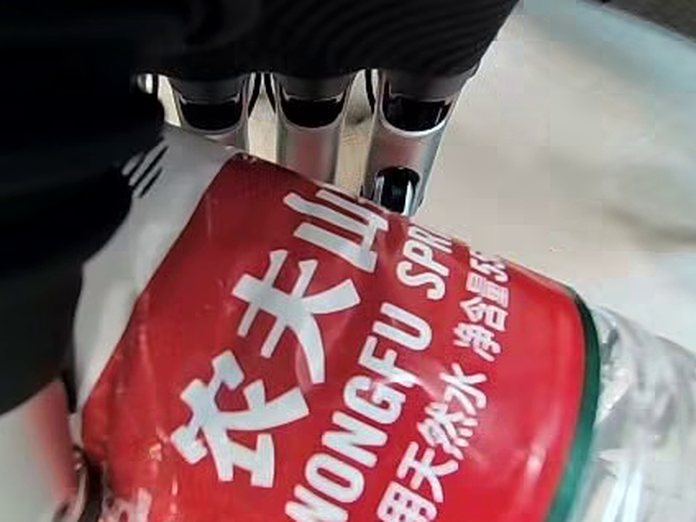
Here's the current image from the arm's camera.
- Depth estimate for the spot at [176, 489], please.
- roughly 7.2 centimetres
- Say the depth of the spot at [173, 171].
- roughly 8.2 centimetres
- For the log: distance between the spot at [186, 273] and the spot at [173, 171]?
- roughly 1.9 centimetres
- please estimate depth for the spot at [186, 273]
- roughly 7.7 centimetres
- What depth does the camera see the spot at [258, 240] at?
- roughly 8.1 centimetres
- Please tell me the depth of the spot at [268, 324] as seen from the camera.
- roughly 7.6 centimetres
